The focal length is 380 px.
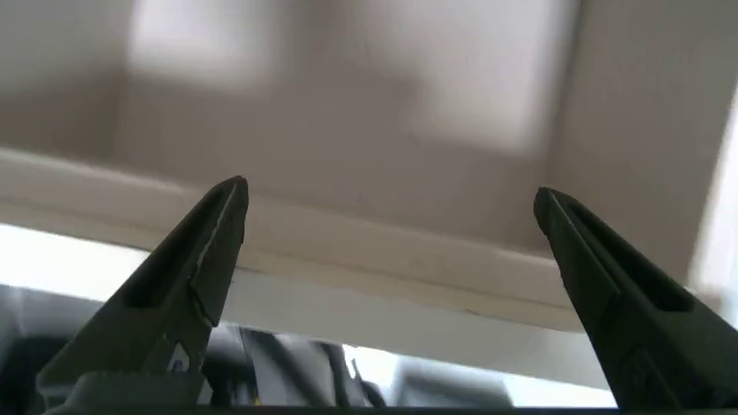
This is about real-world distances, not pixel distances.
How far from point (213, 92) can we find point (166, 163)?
0.192 feet

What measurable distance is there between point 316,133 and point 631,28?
195 millimetres

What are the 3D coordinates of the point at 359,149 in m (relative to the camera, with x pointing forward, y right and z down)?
(0.262, -0.006, -0.039)

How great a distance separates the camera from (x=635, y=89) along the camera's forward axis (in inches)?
7.71

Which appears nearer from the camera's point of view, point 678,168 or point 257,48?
point 678,168

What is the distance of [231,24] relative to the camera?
248mm

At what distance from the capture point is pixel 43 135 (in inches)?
7.80

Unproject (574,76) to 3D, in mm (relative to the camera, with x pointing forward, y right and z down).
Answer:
(252, 139, -87)

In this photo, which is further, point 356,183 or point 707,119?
point 356,183

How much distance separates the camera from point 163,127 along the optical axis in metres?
0.256

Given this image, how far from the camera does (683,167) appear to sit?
16.0cm

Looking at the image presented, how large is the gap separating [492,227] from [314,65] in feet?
0.547

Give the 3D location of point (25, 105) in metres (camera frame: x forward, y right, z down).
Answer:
(0.191, -0.174, -0.051)

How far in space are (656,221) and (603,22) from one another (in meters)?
0.140

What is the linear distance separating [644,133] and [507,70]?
101mm

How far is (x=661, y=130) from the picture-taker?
175 mm

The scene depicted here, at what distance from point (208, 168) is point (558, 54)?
0.254 m

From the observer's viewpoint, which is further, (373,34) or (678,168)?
(373,34)

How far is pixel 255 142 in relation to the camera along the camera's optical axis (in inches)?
10.21

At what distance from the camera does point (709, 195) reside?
0.147 m

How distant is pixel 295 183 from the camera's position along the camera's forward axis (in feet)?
0.865
